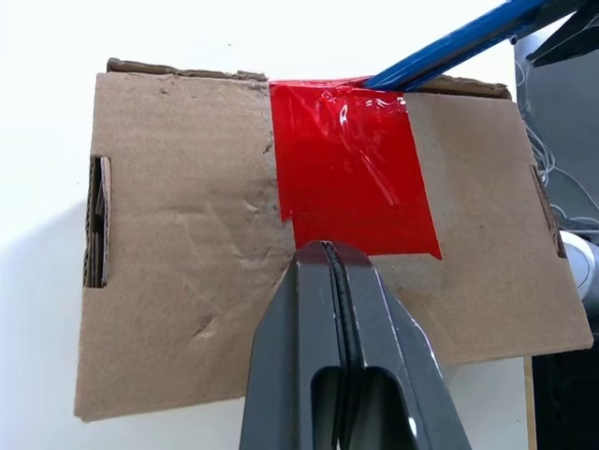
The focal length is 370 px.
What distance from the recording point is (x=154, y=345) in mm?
88

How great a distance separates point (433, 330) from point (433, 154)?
0.204ft

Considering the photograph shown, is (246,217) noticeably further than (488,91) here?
No

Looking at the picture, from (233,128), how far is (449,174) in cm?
7.7

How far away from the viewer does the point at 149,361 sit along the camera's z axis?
86mm

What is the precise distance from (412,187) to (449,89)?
5.1 cm

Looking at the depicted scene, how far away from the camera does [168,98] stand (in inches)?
4.35

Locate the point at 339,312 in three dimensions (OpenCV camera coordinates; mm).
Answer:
(7, 15, 66)

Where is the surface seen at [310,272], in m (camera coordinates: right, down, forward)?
(0.003, 0.010, 0.082)

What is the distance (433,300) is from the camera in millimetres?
112

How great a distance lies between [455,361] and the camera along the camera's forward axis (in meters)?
0.106

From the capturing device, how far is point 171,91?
0.365ft

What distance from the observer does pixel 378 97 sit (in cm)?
12.6

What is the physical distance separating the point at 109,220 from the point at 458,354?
0.104 m

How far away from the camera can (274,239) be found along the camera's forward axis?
10.4cm

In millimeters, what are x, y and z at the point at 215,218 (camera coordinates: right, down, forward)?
(-23, -2, 102)

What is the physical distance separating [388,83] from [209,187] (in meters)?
0.072

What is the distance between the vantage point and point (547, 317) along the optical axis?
0.117 meters

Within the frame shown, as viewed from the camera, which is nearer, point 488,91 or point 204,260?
point 204,260

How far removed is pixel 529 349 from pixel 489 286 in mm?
22
